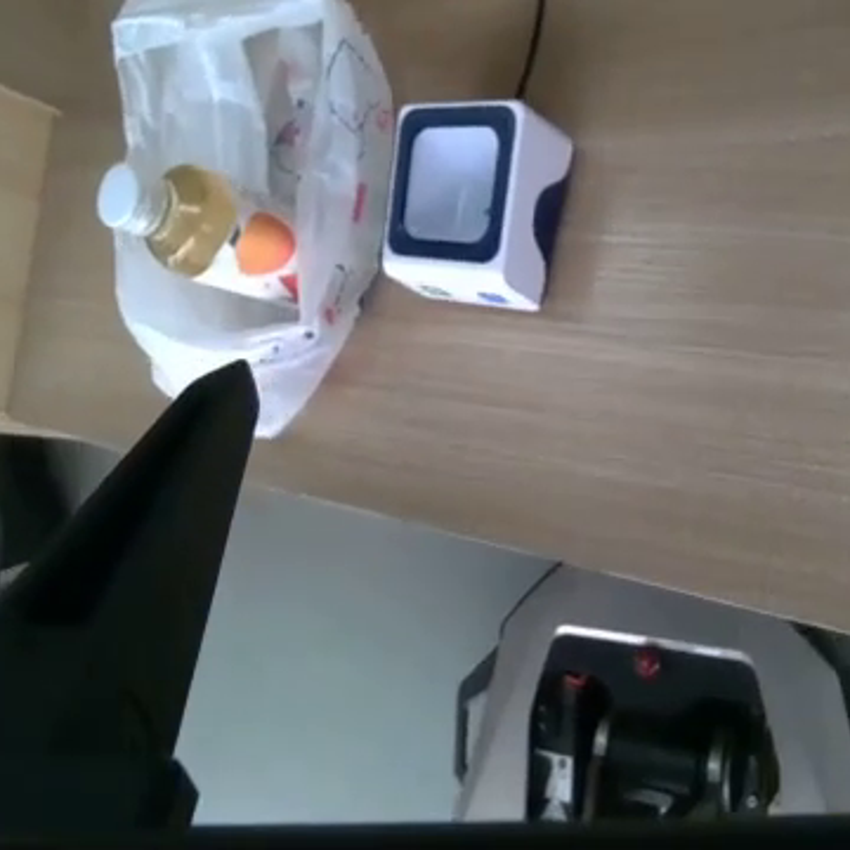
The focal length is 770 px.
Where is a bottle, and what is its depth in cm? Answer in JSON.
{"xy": [220, 239], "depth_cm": 46.9}
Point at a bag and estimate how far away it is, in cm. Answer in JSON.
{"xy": [251, 74], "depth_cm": 60.0}
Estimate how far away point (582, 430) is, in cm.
45.7
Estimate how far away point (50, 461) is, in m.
1.892
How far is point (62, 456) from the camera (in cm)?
189.8
